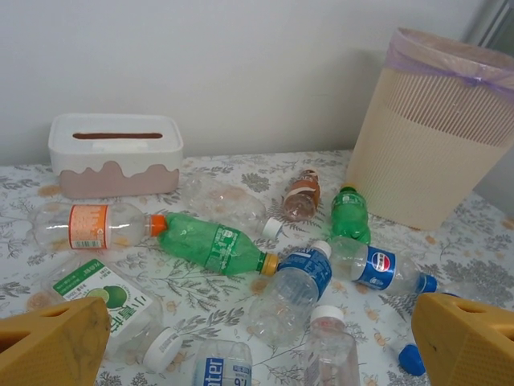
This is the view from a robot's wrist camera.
L/R offset from the fingertips to the white tissue box at (115, 153) (millimeters; use signs: + is right):
-208
the white tissue box at (115, 153) offset from the gripper tips along pointing direction (millimeters):
368
